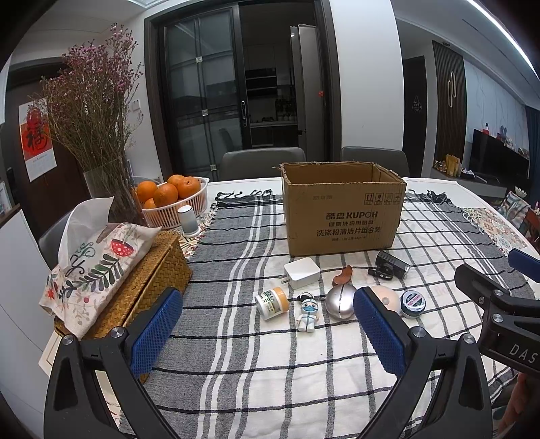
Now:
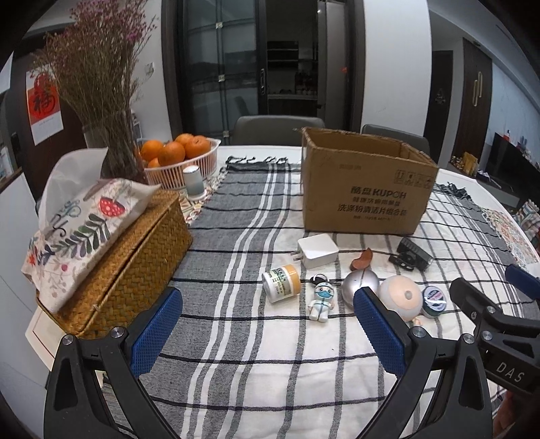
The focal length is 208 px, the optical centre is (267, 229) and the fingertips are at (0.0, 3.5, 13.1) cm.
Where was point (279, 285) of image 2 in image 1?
[269, 304]
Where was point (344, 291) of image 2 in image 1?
[327, 305]
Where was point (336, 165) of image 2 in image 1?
[310, 197]
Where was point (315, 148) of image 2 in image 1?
[290, 184]
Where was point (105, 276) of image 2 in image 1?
[122, 306]
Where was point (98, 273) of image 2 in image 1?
[115, 304]
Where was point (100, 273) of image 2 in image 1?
[117, 304]
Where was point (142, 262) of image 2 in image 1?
[152, 294]
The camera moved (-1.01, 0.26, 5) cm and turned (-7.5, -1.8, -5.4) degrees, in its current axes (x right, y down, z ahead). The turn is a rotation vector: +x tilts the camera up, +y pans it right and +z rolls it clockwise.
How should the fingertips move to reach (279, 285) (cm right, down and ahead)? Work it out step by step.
Same point in image 1: (269, 304)
Lens distortion: too large to triangulate
Depth by eye ≈ 23.8 cm
Right of the camera ≈ 1.3 cm
Down from the camera ≈ 6.6 cm
Offset = (right, down, depth) - fingertips = (1.3, 6.6, 23.8) - (0.0, 3.5, 13.1) = (1.3, 3.1, 10.7) cm
Would the fingertips close on that exact spot? no
